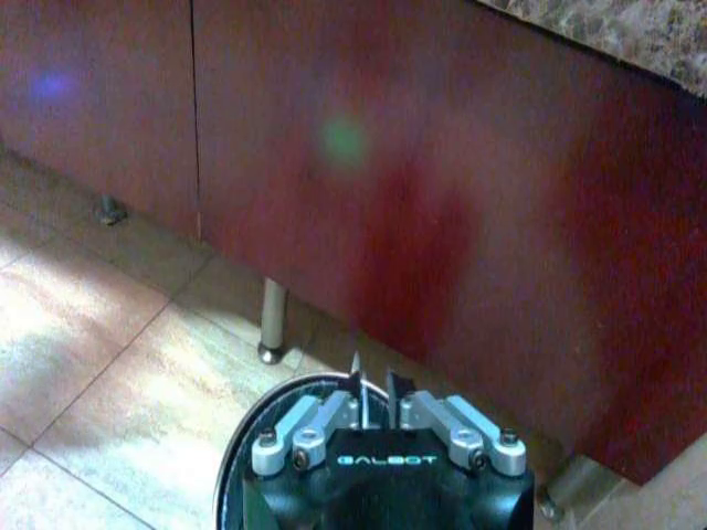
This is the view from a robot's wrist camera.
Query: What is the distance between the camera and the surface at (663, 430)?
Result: 0.501 meters
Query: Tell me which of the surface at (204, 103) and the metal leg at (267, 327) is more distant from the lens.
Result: The metal leg at (267, 327)
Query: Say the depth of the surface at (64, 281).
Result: 0.756 meters
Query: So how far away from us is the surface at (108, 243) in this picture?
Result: 0.836 meters
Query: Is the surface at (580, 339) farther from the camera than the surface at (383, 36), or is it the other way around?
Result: The surface at (580, 339)
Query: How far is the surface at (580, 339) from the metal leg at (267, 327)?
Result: 0.545 meters
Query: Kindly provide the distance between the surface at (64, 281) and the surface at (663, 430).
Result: 1.091 meters
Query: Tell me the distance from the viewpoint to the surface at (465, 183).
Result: 0.449 meters
